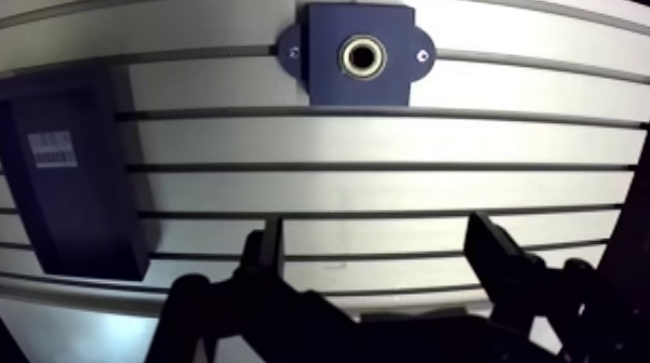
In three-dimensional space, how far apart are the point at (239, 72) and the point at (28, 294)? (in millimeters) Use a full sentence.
The point at (28, 294) lies at a distance from the point at (239, 72) of about 403 millimetres.

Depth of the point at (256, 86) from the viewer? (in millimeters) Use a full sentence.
The depth of the point at (256, 86) is 315 millimetres.

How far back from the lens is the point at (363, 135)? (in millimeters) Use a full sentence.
Looking through the camera, the point at (363, 135) is about 340 millimetres away.

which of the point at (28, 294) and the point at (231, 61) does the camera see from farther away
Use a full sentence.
Ranking the point at (28, 294) and the point at (231, 61) by depth, the farther comes out as the point at (28, 294).

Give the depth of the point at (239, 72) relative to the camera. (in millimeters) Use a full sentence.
Seen from the camera, the point at (239, 72) lies at a depth of 309 millimetres.

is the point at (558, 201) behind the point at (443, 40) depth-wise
Yes

